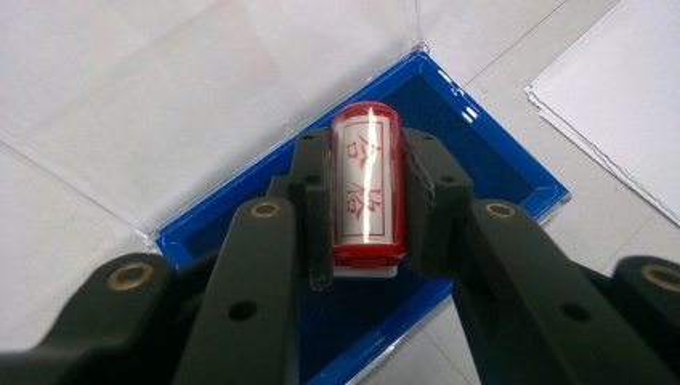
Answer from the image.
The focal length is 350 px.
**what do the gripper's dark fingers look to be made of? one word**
Plastic

**How far away does the stamp @ (366, 183) sit from the point where this was shot? [centimetres] Format: JSON**
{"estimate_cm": 10.0}

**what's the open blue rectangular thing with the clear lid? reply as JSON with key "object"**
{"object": "ink pad"}

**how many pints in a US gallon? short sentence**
There are 8 US pints in a US gallon.

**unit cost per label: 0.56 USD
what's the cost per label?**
0.56 USD per label

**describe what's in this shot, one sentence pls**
A dark robotic gripper holds a small red stamp with a white label over an open blue ink pad on a light tiled surface, with some white paper off to the right.

**Tell me the distance between the stamp @ (366, 183) and the point at (77, 199). [centimetres] Format: JSON**
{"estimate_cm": 13.4}

